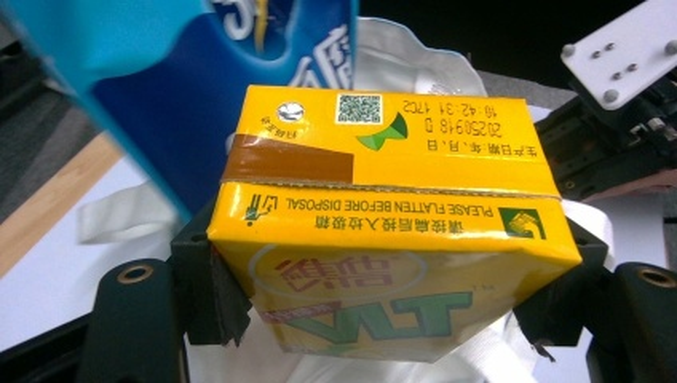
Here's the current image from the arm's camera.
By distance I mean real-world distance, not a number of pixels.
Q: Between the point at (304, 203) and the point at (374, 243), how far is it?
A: 0.6 inches
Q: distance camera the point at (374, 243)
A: 2.5 inches
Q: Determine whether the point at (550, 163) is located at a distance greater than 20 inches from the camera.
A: Nope
